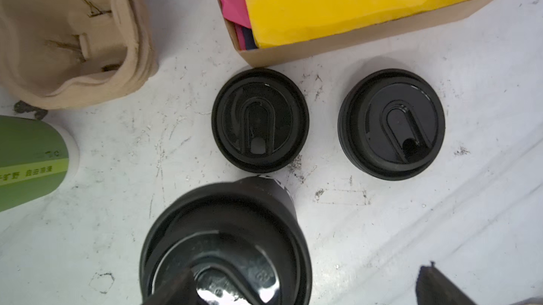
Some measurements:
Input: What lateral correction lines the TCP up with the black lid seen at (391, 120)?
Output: 74 millimeters to the right, roughly.
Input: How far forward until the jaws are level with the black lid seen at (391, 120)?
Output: About 126 millimeters, forward only.
